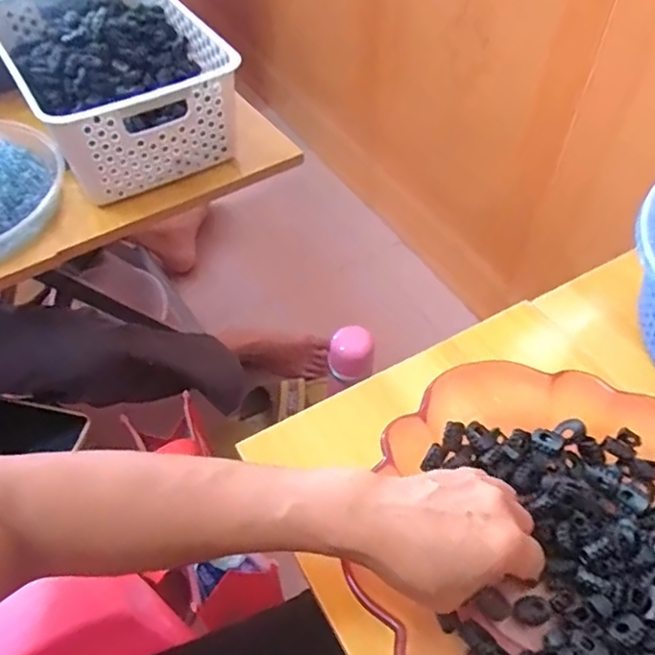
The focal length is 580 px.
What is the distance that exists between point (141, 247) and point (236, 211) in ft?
1.223

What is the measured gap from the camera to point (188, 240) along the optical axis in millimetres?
1185

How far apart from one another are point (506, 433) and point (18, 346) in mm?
551

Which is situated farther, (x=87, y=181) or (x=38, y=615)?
(x=87, y=181)

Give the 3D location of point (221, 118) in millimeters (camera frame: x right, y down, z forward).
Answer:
(-110, -216, 599)

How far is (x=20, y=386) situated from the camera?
0.687 m

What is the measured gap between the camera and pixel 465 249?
1.251 m

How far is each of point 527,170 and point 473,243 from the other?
0.277m

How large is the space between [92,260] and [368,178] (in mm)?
708

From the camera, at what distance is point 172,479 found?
0.974 ft

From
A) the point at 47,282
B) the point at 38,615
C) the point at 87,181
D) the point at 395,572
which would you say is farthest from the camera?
the point at 47,282

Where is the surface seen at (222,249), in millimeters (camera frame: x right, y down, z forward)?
(-273, -202, 1490)

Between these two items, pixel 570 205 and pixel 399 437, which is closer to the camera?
pixel 399 437

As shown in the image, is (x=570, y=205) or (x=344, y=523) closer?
(x=344, y=523)

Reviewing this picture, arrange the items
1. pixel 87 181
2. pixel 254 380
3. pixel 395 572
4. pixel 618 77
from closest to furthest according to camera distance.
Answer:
pixel 395 572 → pixel 87 181 → pixel 618 77 → pixel 254 380

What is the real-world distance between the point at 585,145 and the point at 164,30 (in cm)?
53.7

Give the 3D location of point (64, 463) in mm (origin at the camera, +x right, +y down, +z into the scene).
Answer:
(-134, 69, 290)

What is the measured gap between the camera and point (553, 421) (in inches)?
16.37

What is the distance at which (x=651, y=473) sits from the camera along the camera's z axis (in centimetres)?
39.3

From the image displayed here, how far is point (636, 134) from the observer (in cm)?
70.1

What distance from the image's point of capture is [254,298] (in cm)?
156.6

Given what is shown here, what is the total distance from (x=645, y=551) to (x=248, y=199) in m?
1.253

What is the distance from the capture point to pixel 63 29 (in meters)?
0.609
